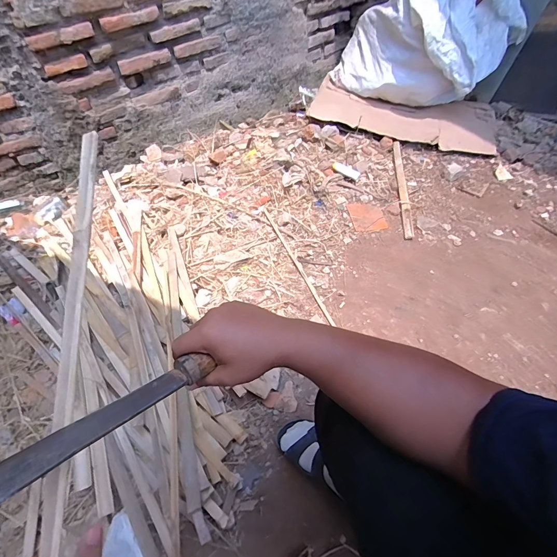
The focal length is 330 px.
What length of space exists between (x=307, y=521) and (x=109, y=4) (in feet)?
5.414

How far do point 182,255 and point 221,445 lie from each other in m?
0.611

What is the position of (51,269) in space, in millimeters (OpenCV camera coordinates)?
(-712, -27, 1047)

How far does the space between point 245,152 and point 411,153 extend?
29.24 inches

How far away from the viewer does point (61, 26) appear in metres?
1.089

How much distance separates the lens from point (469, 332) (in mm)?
954

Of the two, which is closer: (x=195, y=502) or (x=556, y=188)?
(x=195, y=502)

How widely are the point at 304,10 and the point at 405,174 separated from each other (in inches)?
37.09

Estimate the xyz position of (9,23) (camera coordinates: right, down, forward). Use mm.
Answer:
(-819, -776, 1016)

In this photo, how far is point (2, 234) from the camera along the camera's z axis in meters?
1.182

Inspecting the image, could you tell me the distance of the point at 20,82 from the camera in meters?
1.098

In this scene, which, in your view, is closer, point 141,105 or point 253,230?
point 253,230

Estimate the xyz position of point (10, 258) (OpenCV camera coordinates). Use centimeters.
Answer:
(-89.0, -6.8, 110.9)

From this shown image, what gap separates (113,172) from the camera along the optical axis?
1405mm

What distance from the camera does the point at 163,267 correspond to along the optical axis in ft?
3.495

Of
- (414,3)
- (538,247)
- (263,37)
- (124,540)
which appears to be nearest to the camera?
(124,540)

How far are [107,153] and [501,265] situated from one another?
60.48 inches

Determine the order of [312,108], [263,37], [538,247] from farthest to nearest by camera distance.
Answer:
[312,108] → [263,37] → [538,247]

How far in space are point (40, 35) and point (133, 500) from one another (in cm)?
138.3

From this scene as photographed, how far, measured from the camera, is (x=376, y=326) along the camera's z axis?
0.981 metres

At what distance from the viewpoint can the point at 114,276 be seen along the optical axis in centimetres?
104.1

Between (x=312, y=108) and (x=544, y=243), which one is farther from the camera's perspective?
(x=312, y=108)

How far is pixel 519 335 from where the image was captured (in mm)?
924
